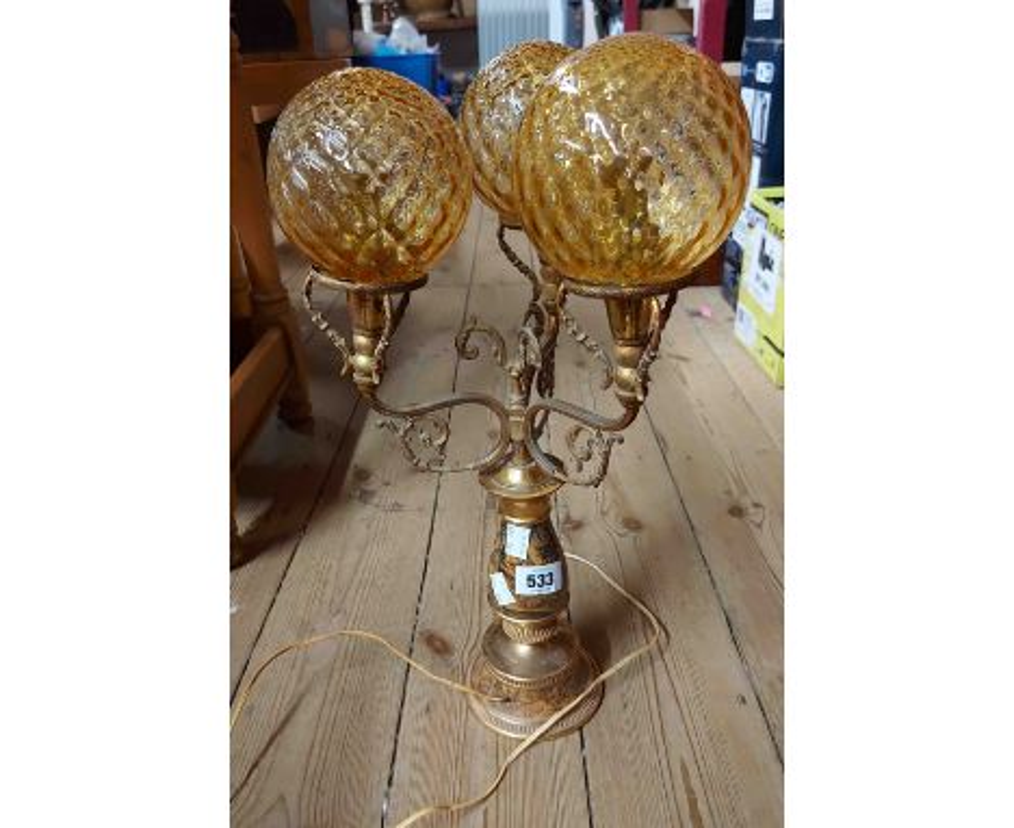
[request] hey which is further back, the cardboard box @ x=763, y=282 or the lamp base @ x=534, y=692
1) the lamp base 2) the cardboard box
[reply] 2
[request] How far back from the lens is the glass globe @ x=631, y=163?
1) 0.5 m 2) 0.8 m 3) 1.2 m
[reply] 2
[request] Is pixel x=434, y=607 nearer the camera than the brass table lamp @ x=588, y=224 is?
1) No 2) Yes
[reply] 1
[request] Less than 3 m between the lens and pixel x=716, y=438?
1) Yes 2) No
[reply] 1
